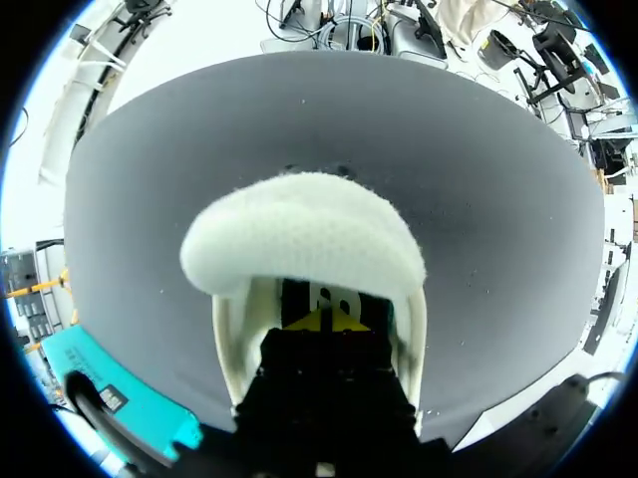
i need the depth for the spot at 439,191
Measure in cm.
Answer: approximately 13.5cm
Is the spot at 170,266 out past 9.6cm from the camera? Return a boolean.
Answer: true
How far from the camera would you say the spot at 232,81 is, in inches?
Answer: approximately 5.3in
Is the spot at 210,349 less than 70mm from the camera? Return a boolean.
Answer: false
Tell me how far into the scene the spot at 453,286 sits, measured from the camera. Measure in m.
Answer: approximately 0.139m
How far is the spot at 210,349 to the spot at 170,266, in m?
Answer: approximately 0.082m
